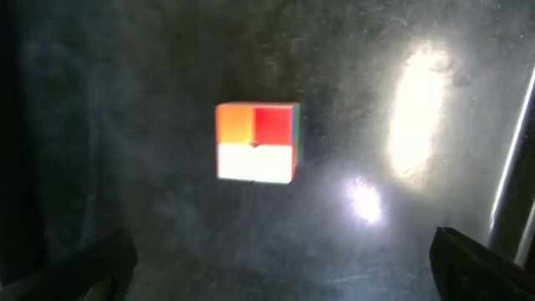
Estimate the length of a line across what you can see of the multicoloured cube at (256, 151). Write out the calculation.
Real size ≈ 5.2 cm
Edge pixels: (256, 181), (257, 103)
Apparent size = √((257 - 256)² + (181 - 103)²) = 78 px
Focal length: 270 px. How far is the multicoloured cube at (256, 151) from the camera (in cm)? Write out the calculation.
Distance = focal length · real size / apparent size = 270 · 5.2 / 78 = 18.0 cm
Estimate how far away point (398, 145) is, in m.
0.213
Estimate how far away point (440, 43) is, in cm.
19.3
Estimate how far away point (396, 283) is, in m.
0.238
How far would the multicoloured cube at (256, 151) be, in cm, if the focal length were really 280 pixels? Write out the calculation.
Distance = focal length · real size / apparent size = 280 · 5.2 / 78 = 18.7 cm
